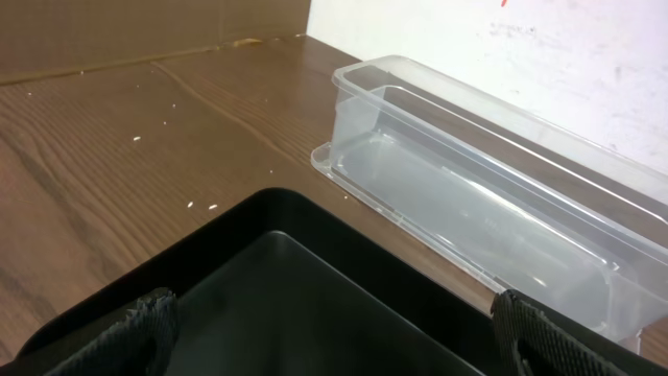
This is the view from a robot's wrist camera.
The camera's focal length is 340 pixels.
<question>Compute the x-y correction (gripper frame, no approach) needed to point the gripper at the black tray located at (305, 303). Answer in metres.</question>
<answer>0.021 metres left, 0.106 metres down</answer>
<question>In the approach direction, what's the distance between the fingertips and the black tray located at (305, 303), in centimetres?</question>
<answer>10.8 centimetres</answer>
